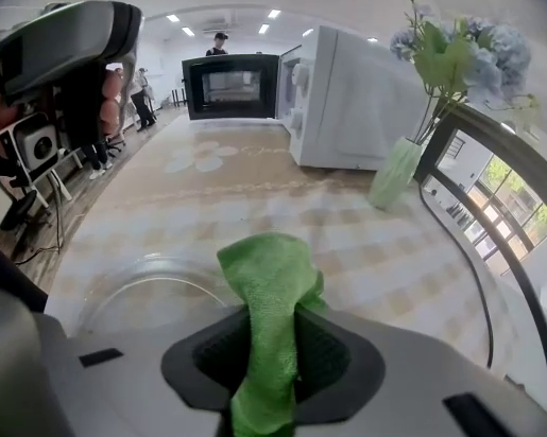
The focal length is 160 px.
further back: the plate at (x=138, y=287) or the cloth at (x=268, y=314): plate
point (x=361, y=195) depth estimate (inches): 11.1
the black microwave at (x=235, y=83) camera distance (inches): 19.1
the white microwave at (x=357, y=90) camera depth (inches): 8.1
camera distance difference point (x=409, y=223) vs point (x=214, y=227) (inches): 1.3
